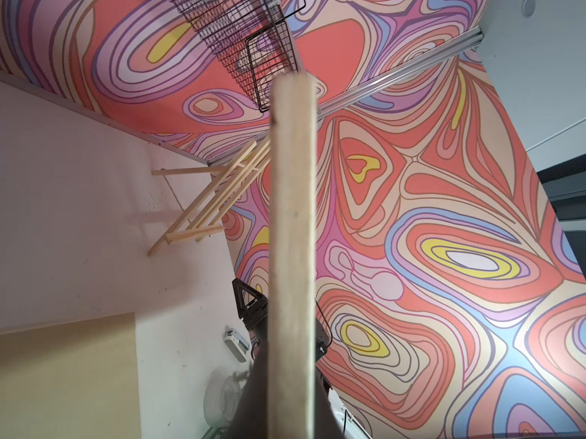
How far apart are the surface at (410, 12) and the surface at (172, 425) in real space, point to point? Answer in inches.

40.6

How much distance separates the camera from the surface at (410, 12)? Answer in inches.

24.7

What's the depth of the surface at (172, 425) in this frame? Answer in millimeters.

497

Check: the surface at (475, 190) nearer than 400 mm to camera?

no

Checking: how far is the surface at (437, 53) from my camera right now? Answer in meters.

0.779

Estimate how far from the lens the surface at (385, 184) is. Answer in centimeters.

80.2

